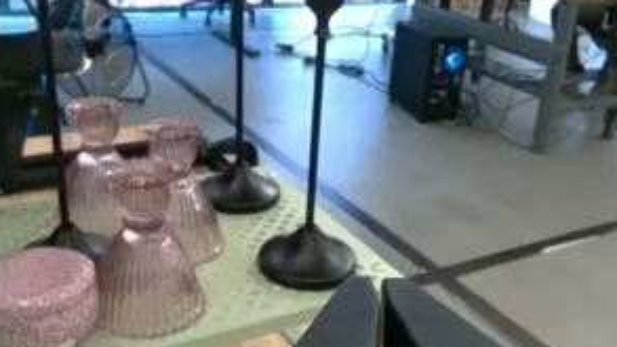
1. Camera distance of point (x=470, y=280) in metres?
2.32 m.
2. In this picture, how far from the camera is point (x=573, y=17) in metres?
3.31 m.
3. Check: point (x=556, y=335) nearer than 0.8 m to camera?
No.
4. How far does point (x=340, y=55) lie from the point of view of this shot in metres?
4.90 m.
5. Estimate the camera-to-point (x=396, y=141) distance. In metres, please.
3.49 m.
